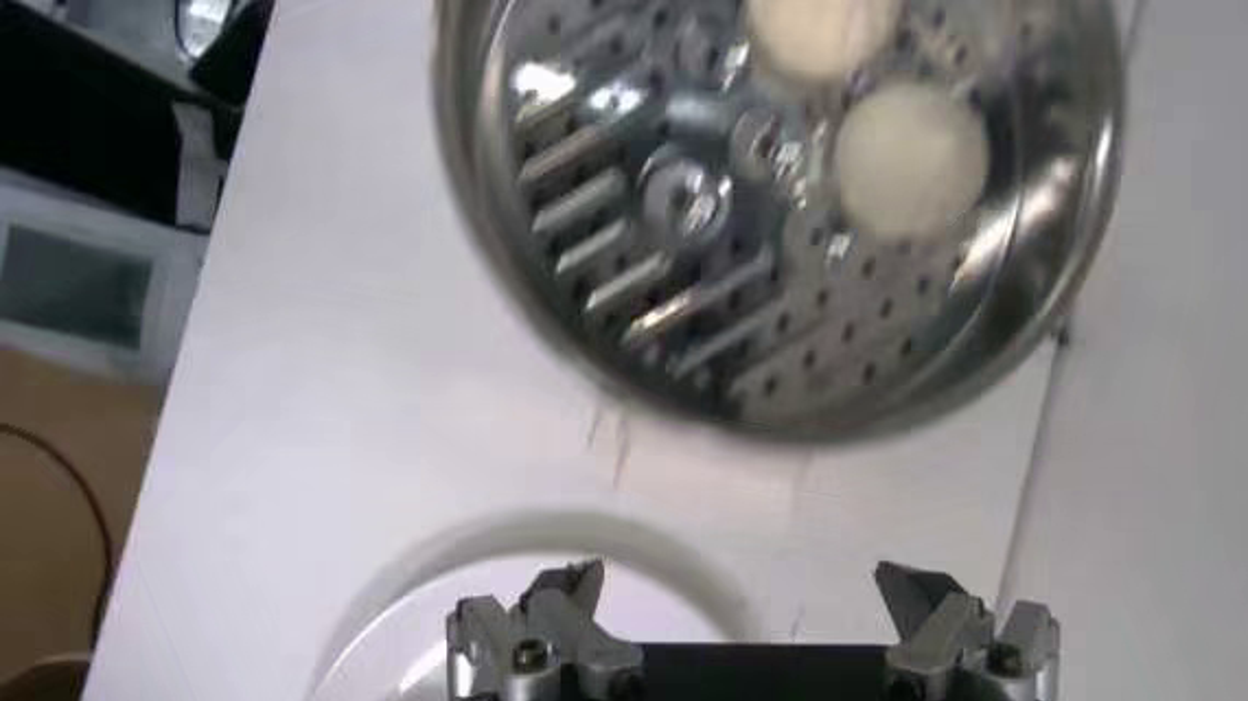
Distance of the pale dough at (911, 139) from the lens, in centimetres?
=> 32.8
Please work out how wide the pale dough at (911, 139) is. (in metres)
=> 0.071
